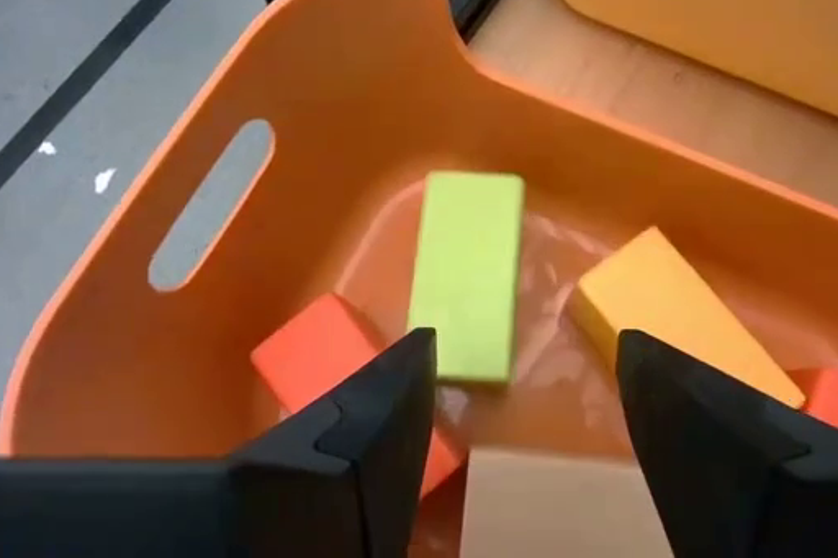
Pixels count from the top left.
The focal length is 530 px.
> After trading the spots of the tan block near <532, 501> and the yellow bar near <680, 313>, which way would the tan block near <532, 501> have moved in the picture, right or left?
Right
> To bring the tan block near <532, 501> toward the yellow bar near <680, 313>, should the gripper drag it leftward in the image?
No
